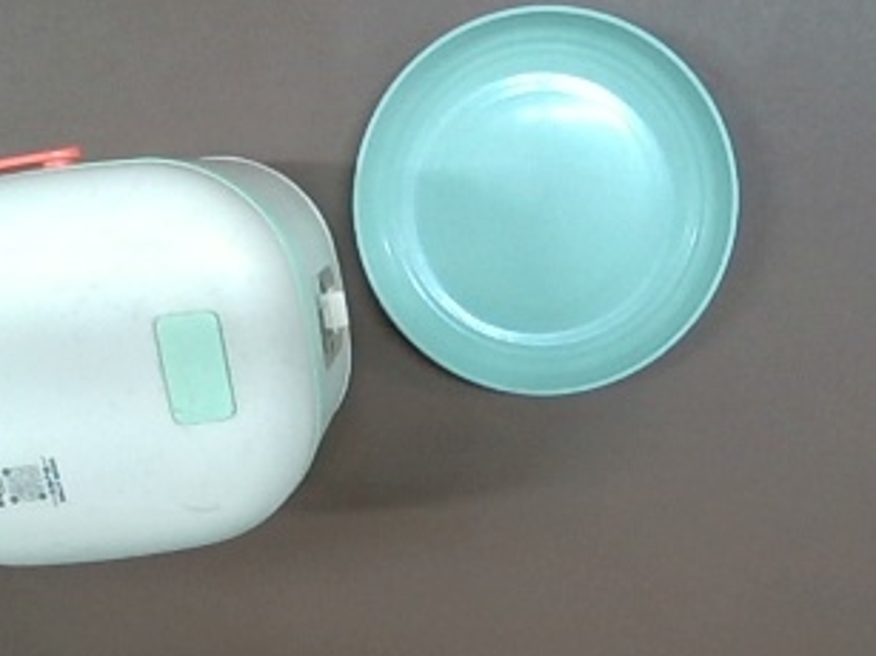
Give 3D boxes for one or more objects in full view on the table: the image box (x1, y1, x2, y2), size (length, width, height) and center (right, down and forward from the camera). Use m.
teal plate: [354, 6, 739, 396]; [0.194, 0.194, 0.019]; [0.057, -0.064, 0.589] m

